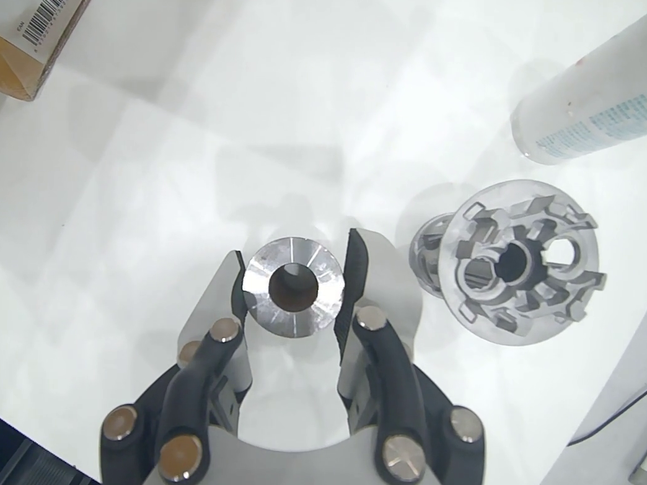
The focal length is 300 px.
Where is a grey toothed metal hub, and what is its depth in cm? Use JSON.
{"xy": [481, 257], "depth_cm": 10.3}
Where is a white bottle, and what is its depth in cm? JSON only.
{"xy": [616, 89], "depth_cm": 9.0}
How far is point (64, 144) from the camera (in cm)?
16.3
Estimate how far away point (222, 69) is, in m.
0.15
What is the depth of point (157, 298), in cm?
16.5
